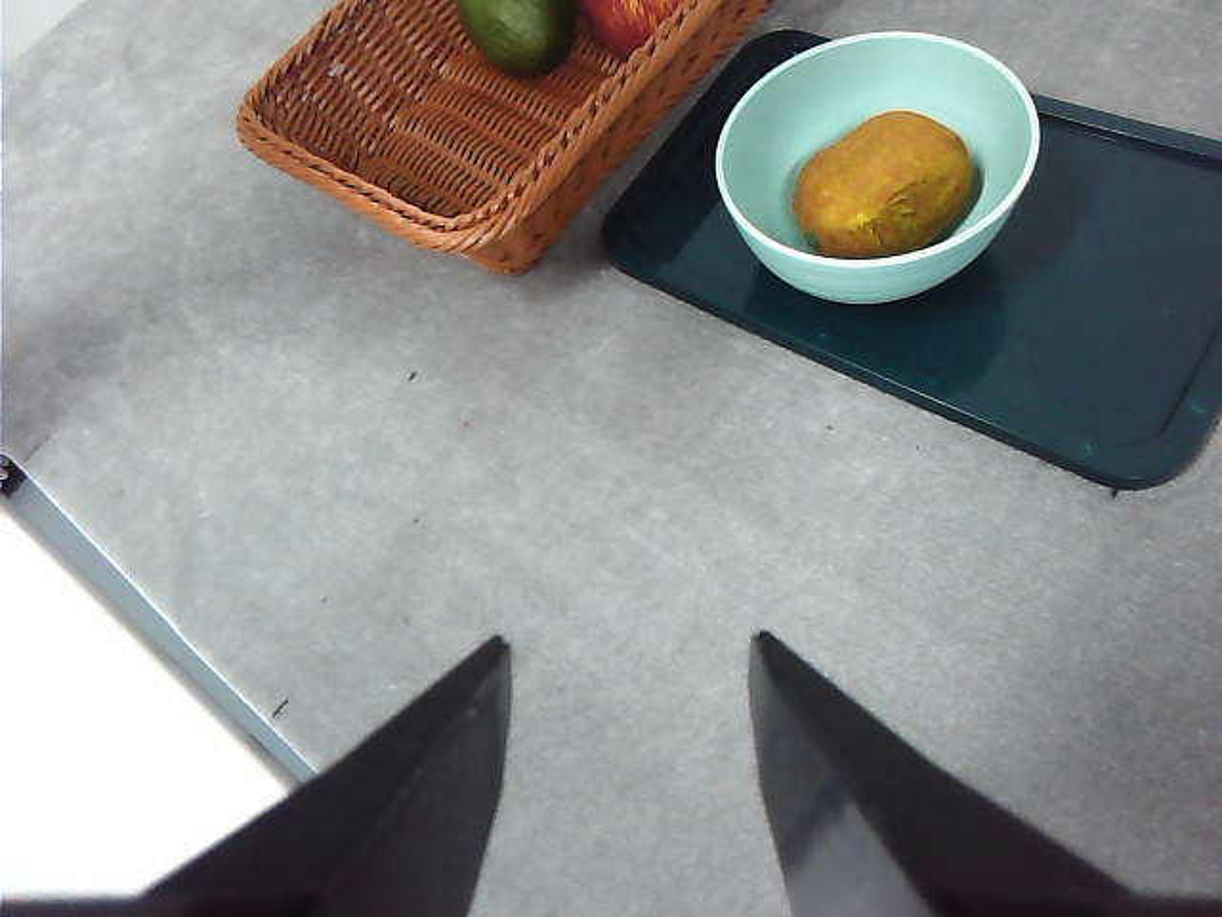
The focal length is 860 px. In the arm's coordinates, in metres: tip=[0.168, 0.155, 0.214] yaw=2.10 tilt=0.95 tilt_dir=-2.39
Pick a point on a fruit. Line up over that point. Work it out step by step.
Fruit: pixel (875, 195)
Going straight down, the gripper lands at: (794, 842)
Error right in the picture ≈ 0.057 m
Error up in the picture ≈ 0.224 m
Picture right, in the arm's axes = (cos(yaw), sin(yaw)) = (cos(2.10), sin(2.10)) = (-0.505, 0.863)
Picture up, in the arm's axes = (-sin(yaw), cos(yaw)) = (-0.863, -0.505)
Move = error right * picture right + error up * picture up = 0.057 * (-0.505, 0.863) + 0.224 * (-0.863, -0.505) = (-0.222, -0.064) m
Goal = tip + move = (0.168, 0.155) + (-0.222, -0.064) = (-0.054, 0.091) m
Distance to move = sqrt((-0.222)^2 + (-0.064)^2) = 0.231 m
Lined up to begin with (within 0.02 m)? 0.231 >= 0.02, so no
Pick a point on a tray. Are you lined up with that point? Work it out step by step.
Tray: pixel (1072, 344)
Going straight down, the gripper lands at: (794, 842)
Error right in the picture ≈ 0.123 m
Error up in the picture ≈ 0.174 m
Picture right, in the arm's axes = (cos(yaw), sin(yaw)) = (cos(2.10), sin(2.10)) = (-0.505, 0.863)
Picture up, in the arm's axes = (-sin(yaw), cos(yaw)) = (-0.863, -0.505)
Move = error right * picture right + error up * picture up = 0.123 * (-0.505, 0.863) + 0.174 * (-0.863, -0.505) = (-0.212, 0.018) m
Goal = tip + move = (0.168, 0.155) + (-0.212, 0.018) = (-0.044, 0.173) m
Distance to move = sqrt((-0.212)^2 + 0.018^2) = 0.213 m
Lined up (within 0.02 m)? 0.213 >= 0.02, so no
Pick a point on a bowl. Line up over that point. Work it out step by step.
Bowl: pixel (837, 85)
Going straight down, the gripper lands at: (794, 842)
Error right in the picture ≈ 0.051 m
Error up in the picture ≈ 0.292 m
Picture right, in the arm's axes = (cos(yaw), sin(yaw)) = (cos(2.10), sin(2.10)) = (-0.505, 0.863)
Picture up, in the arm's axes = (-sin(yaw), cos(yaw)) = (-0.863, -0.505)
Move = error right * picture right + error up * picture up = 0.051 * (-0.505, 0.863) + 0.292 * (-0.863, -0.505) = (-0.278, -0.103) m
Goal = tip + move = (0.168, 0.155) + (-0.278, -0.103) = (-0.110, 0.052) m
Distance to move = sqrt((-0.278)^2 + (-0.103)^2) = 0.296 m
Lined up to begin with (within 0.02 m)? 0.296 >= 0.02, so no
